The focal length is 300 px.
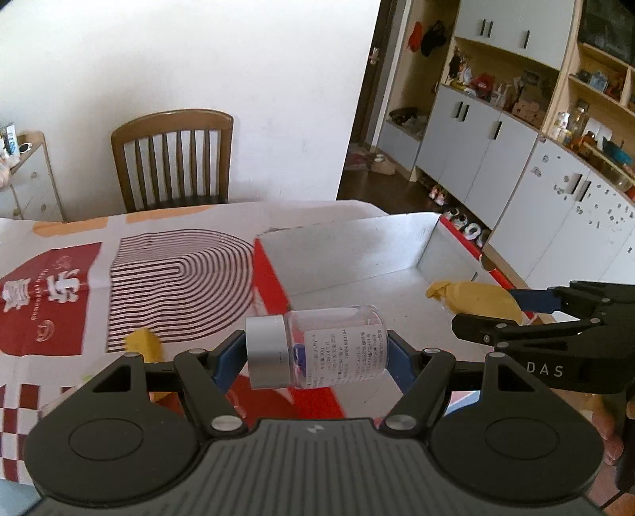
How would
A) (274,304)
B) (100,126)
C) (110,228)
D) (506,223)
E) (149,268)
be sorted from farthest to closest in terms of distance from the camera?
(506,223) → (100,126) → (110,228) → (149,268) → (274,304)

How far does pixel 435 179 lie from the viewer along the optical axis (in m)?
2.289

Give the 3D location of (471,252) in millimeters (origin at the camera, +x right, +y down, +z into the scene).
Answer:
(215, -16, 365)

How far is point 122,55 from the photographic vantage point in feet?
2.162

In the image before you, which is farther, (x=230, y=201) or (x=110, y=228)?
(x=230, y=201)

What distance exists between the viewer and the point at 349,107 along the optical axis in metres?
1.138

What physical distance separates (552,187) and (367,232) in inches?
67.79

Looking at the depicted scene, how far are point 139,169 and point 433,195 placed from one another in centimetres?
221.8

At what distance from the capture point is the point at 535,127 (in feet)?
4.593

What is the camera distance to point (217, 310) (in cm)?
35.7

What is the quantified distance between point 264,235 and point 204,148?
0.901 metres

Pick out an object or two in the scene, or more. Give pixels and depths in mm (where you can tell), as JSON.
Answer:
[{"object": "red box", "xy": [430, 237], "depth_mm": 438}, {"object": "tablecloth", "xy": [183, 269], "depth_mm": 387}, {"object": "clear pill bottle", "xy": [318, 349]}]

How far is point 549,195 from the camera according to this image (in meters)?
1.357

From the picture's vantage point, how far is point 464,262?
38.1cm

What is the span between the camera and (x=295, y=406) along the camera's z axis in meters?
0.284

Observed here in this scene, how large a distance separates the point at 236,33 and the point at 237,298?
94.8 cm

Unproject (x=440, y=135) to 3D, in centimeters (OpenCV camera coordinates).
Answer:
(103.3, -104.9, 211.7)

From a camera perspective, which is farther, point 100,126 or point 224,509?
point 100,126
